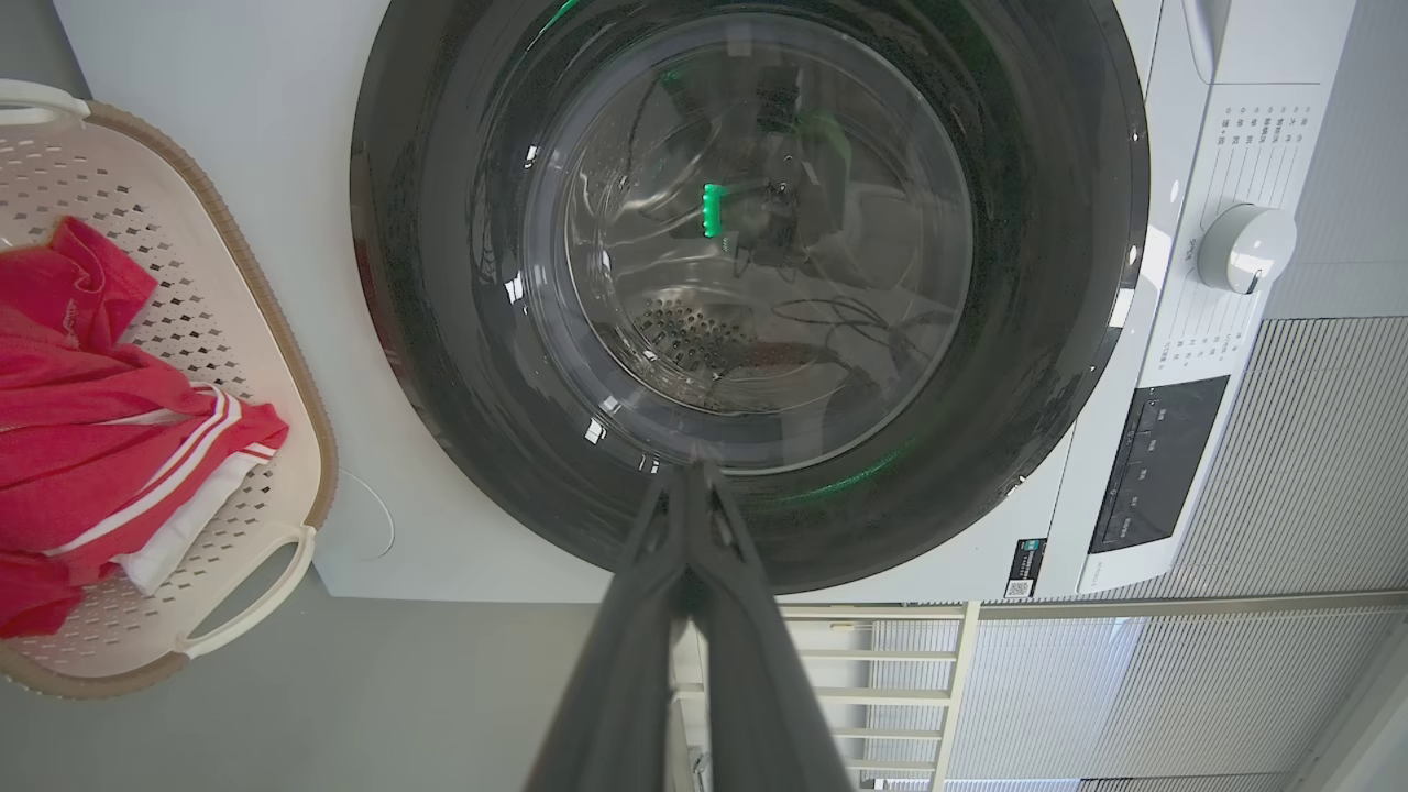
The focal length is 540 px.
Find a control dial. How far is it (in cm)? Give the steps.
Pixel: (1249, 243)
Endpoints: (1235, 291), (1258, 205)
Span in pixels = sqrt((1258 - 1235)^2 + (291 - 205)^2) = 89 px
Physical span ≈ 4.7 cm
Distance from the camera = focal length * physical span / span in pixels = 540 * 4.7 / 89 = 28.5 cm
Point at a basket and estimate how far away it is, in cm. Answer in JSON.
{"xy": [222, 315], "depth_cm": 34.0}
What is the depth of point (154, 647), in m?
0.274
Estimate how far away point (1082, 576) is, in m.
0.408
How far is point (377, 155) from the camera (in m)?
0.284
